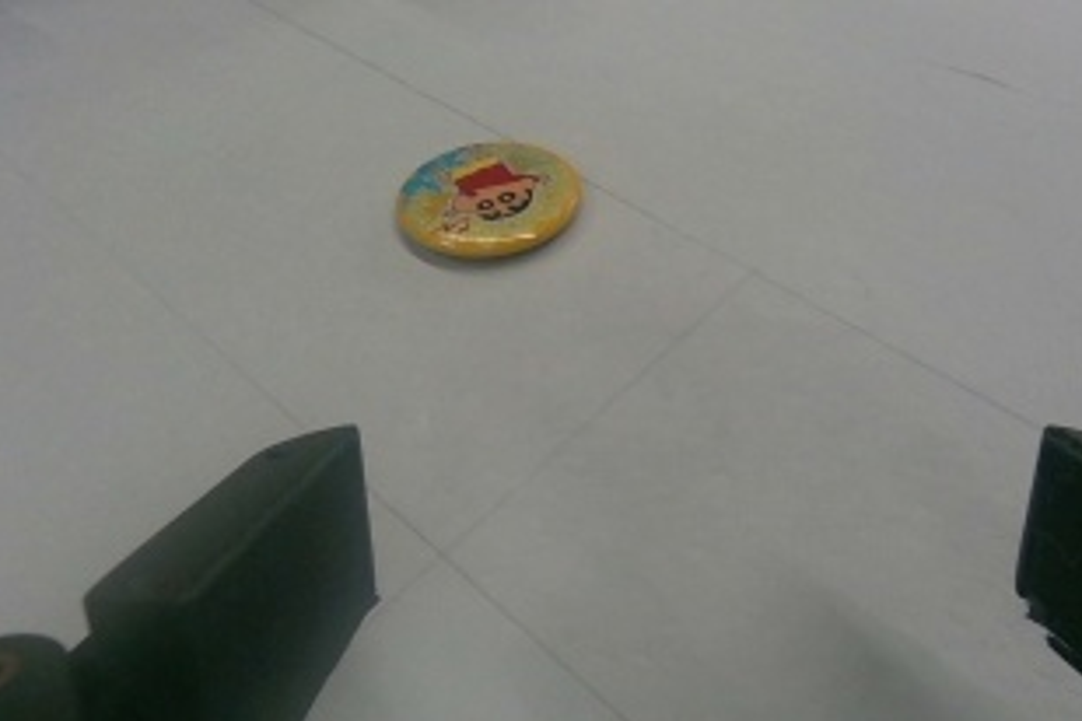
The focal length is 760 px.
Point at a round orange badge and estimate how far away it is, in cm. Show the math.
Pixel: (488, 201)
Endpoints: (400, 201), (579, 201)
Apparent size = 579 - 400 = 179 px
Physical size: about 4.2 cm
Depth = focal length * physical size / apparent size = 760 * 4.2 / 179 = 17.8 cm
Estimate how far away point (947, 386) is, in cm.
15.4
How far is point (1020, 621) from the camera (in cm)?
12.5
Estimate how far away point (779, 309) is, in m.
0.167
